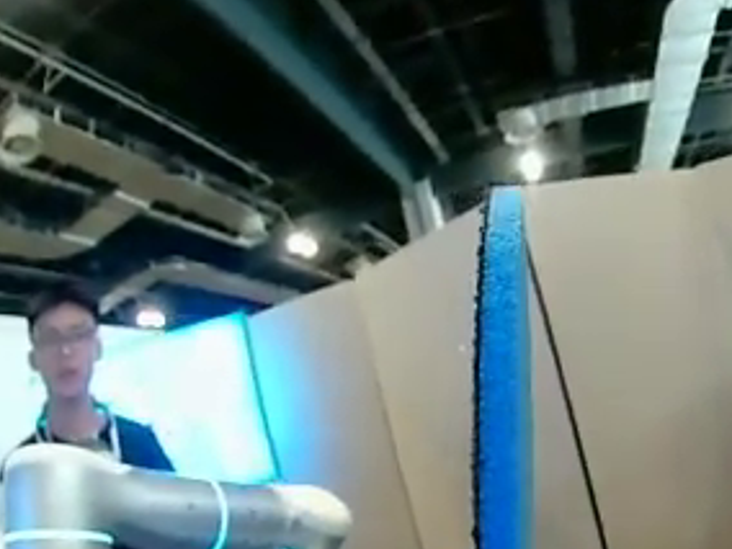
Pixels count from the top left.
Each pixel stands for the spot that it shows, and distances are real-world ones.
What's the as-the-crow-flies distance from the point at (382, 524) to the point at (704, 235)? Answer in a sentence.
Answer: A straight line from the point at (382, 524) to the point at (704, 235) would be 161.4 centimetres long.
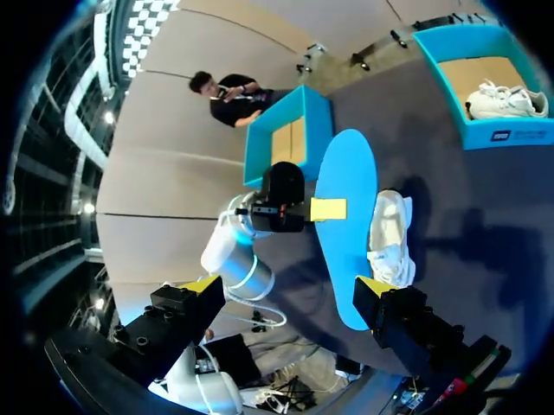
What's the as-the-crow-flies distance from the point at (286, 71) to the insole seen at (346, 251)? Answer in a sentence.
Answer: A straight line from the point at (286, 71) to the insole seen at (346, 251) would be 243.4 centimetres long.
